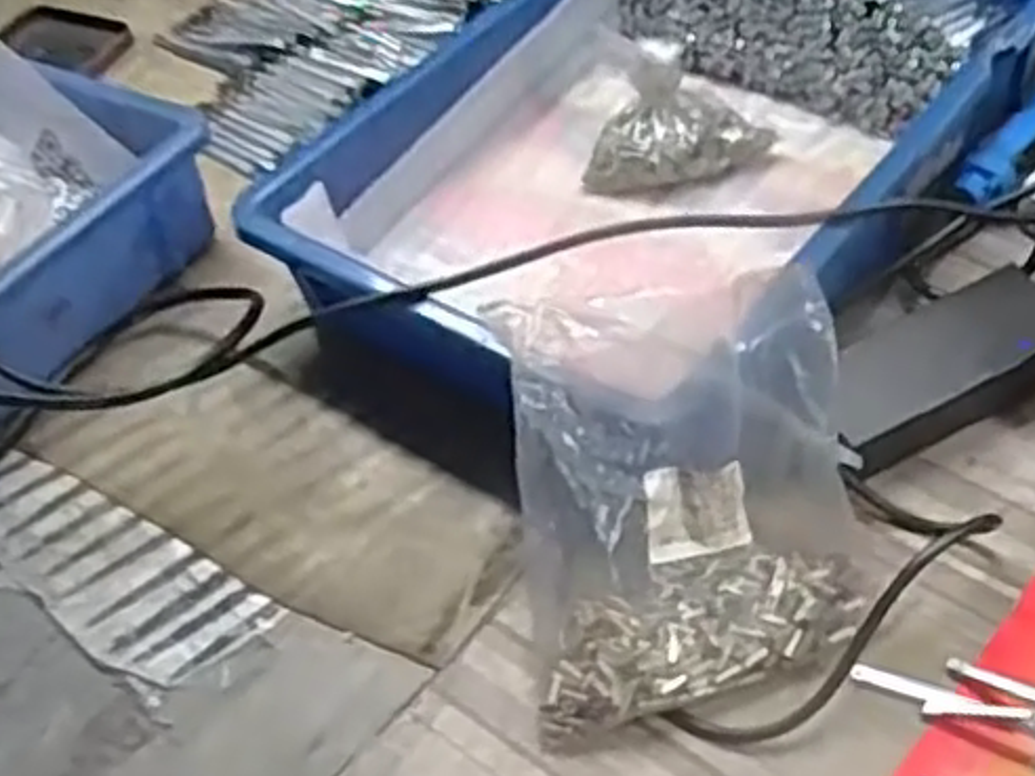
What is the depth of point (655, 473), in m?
0.45
